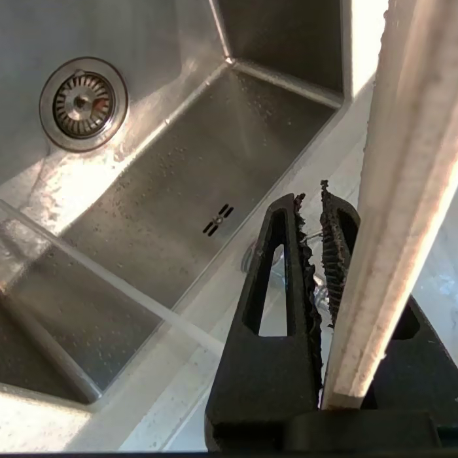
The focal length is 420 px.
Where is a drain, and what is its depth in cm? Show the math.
Location: (84, 103)
Edges: (83, 57), (83, 151)
Apparent size = 151 − 57 = 94 px
Real size ≈ 11.3 cm
Depth = focal length × real size ÷ apparent size = 420 × 11.3 ÷ 94 = 50.5 cm
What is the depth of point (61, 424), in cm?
39.9
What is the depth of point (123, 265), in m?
0.530
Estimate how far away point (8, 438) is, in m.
0.345
